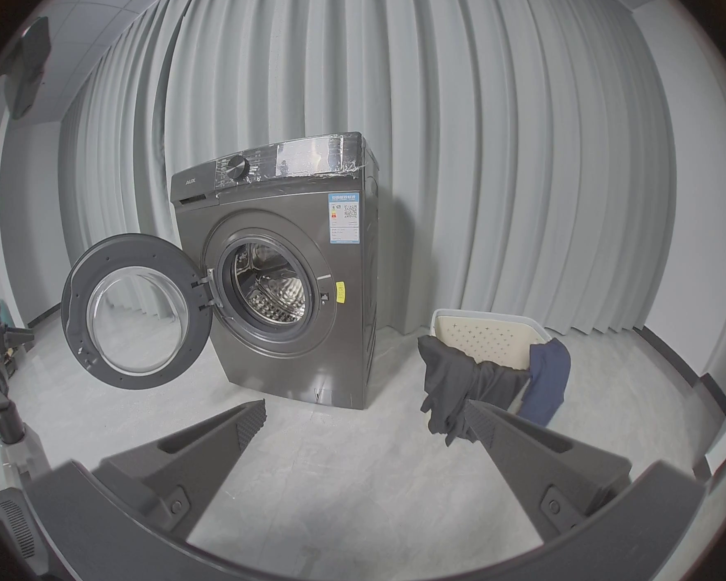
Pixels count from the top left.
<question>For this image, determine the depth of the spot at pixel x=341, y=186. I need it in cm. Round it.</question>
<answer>about 43 cm</answer>
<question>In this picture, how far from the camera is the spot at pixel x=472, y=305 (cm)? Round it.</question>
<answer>about 107 cm</answer>
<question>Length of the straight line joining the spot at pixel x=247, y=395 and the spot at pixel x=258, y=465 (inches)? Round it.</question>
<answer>about 12 in</answer>
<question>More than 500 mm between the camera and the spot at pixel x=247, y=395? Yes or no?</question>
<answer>yes</answer>
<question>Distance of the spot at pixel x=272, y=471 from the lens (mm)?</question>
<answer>about 489 mm</answer>
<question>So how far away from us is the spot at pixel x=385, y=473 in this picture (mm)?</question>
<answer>about 503 mm</answer>
